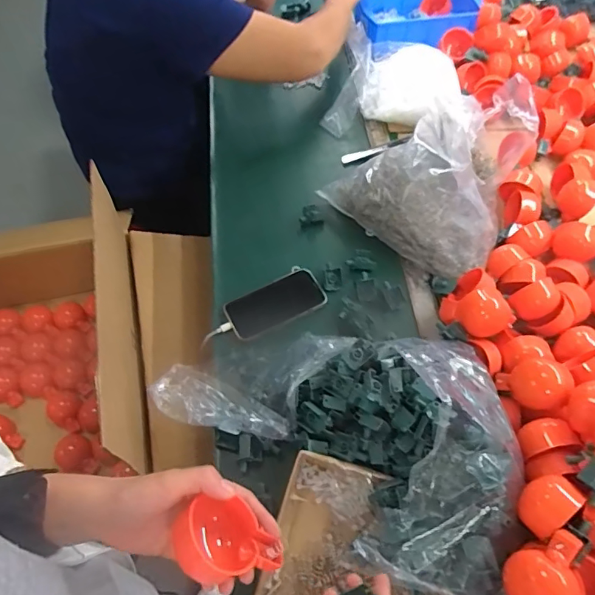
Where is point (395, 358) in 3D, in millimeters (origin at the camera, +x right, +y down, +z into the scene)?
(118, 74, 577)

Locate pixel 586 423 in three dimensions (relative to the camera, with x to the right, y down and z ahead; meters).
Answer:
(0.299, 0.131, 0.506)

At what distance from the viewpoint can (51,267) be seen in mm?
907

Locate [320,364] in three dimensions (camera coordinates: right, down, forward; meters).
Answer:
(0.029, 0.085, 0.606)

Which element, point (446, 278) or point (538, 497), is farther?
point (446, 278)

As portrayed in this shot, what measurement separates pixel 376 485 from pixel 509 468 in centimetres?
14.7

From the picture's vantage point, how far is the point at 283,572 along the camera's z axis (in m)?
0.532

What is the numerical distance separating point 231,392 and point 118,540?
278 mm

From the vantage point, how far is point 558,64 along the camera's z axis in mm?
985

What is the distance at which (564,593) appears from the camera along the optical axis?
0.430 meters

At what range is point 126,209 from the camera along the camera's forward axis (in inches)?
40.46

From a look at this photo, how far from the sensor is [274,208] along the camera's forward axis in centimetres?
83.0

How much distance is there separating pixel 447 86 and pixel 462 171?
25.0cm

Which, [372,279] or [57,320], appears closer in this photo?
[372,279]

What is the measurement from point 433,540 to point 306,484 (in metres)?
0.160

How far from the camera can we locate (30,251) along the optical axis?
0.866 metres

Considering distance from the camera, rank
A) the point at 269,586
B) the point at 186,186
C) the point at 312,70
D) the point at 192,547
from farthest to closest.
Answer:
1. the point at 186,186
2. the point at 312,70
3. the point at 269,586
4. the point at 192,547

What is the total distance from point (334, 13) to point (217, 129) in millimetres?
306

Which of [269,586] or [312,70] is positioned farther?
[312,70]

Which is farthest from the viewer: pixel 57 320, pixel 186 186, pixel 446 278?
pixel 186 186

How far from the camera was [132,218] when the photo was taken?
1036mm

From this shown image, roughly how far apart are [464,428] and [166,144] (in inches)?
30.83

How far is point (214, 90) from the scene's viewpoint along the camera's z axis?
0.924 metres
